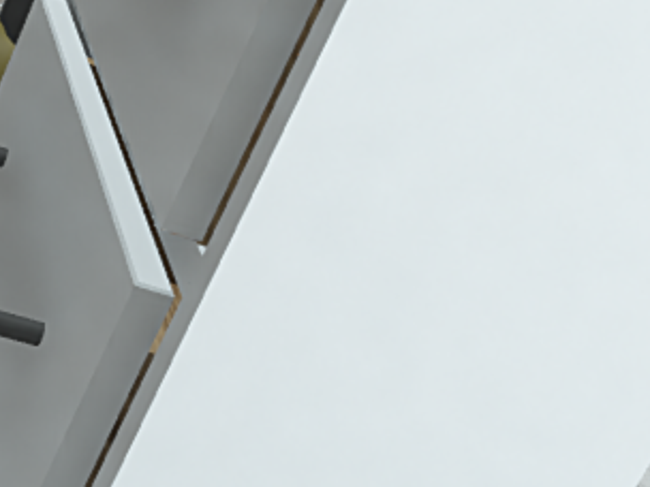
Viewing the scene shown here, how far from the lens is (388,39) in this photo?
1.259 ft

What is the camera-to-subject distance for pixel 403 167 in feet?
1.317

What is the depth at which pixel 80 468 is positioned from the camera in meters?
0.442

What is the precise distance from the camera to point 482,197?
41.2cm

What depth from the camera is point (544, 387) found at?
1.468 ft
